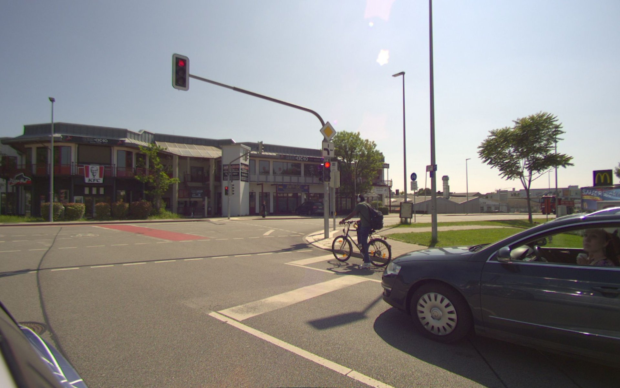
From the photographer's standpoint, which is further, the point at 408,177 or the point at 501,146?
the point at 501,146

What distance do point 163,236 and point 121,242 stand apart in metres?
2.16

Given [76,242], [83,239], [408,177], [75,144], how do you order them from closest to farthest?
[76,242] → [83,239] → [408,177] → [75,144]

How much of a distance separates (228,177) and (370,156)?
19.3m

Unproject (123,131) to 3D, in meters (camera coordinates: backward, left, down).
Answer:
(-32.76, 18.48, -6.04)

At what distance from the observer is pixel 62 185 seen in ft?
98.4

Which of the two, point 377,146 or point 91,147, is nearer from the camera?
point 91,147

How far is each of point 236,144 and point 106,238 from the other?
28.5 meters

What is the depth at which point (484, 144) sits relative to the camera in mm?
28249

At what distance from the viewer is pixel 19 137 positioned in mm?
30350

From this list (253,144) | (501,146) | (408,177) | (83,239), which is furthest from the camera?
(253,144)

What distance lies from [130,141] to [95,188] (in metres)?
5.63

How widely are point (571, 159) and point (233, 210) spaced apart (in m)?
31.3

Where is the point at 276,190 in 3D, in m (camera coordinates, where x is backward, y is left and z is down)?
(-41.88, 3.74, -0.35)

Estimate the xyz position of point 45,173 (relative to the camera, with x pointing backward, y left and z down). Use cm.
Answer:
(-3038, 2453, -174)

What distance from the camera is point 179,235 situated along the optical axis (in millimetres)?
14510

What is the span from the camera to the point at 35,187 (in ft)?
99.9

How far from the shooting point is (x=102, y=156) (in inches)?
1246

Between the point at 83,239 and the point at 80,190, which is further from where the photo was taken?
the point at 80,190

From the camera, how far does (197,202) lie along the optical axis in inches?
1681

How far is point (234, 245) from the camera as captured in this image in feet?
36.7

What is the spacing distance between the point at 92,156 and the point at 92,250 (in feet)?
86.8

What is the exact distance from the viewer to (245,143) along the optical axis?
40054mm
